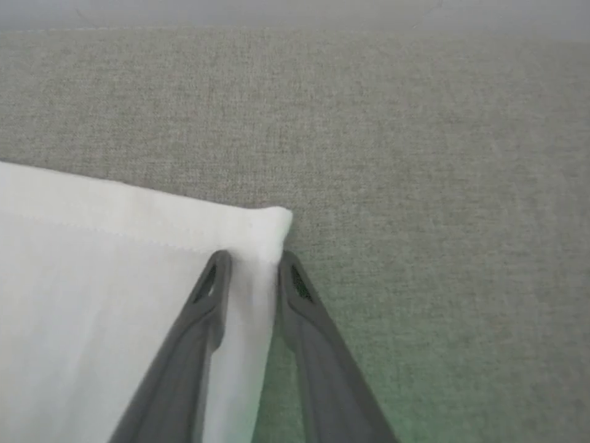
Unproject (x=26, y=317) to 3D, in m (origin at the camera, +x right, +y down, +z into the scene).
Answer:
(-0.087, 0.031, 0.086)

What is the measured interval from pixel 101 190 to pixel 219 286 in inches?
2.35

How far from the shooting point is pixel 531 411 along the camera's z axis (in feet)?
0.351

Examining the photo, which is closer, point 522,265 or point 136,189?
point 136,189

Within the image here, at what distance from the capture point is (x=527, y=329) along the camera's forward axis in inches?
4.54

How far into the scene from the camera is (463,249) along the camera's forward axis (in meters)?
0.120

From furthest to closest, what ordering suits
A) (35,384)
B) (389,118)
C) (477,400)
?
(389,118), (477,400), (35,384)

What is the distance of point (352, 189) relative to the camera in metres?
0.121

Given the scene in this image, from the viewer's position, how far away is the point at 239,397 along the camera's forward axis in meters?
0.088

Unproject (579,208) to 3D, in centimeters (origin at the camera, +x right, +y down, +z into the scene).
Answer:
(11.6, -0.5, 13.6)

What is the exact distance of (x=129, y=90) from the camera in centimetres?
12.1

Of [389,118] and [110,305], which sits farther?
[389,118]

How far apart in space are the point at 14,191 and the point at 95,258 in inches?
1.61

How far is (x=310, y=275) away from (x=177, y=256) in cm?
4.5

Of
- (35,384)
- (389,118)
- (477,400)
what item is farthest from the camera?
(389,118)

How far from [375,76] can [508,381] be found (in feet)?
0.419

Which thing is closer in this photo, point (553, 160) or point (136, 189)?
point (136, 189)

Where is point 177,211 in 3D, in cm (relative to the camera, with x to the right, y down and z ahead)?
(-4.1, -0.3, 10.1)

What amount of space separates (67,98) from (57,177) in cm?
4.1

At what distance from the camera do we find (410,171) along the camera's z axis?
128 millimetres

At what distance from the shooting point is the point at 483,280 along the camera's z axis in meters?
0.118

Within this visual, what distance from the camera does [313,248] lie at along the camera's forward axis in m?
0.111
